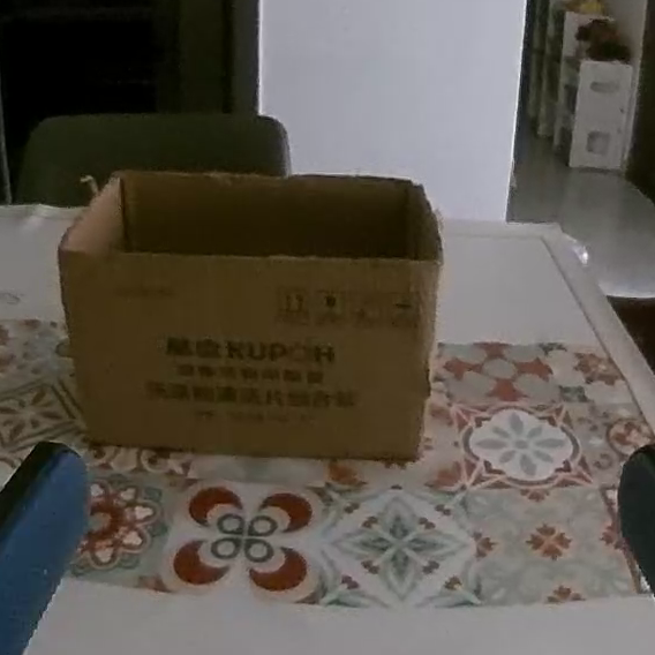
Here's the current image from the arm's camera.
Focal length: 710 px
From this vantage point, how far off is the patterned runner at pixel x=250, y=528? Give it in millimetres. Answer: The picture puts the patterned runner at pixel x=250, y=528 at a depth of 401 mm.
Can I get the width of the open cardboard box at pixel x=250, y=358? Give it in millimetres. Answer: The real-world width of the open cardboard box at pixel x=250, y=358 is close to 227 mm.
What distance is the open cardboard box at pixel x=250, y=358 from the camera at? Give it in millimetres. Answer: The open cardboard box at pixel x=250, y=358 has a depth from the camera of 426 mm.
